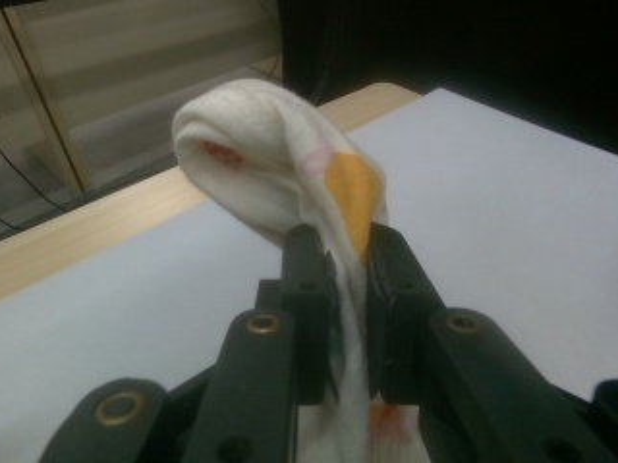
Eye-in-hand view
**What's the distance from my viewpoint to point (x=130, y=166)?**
about 1537mm

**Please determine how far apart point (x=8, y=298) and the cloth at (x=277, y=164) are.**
about 317mm

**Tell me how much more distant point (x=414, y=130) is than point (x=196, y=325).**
about 208mm

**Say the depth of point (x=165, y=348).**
about 291mm

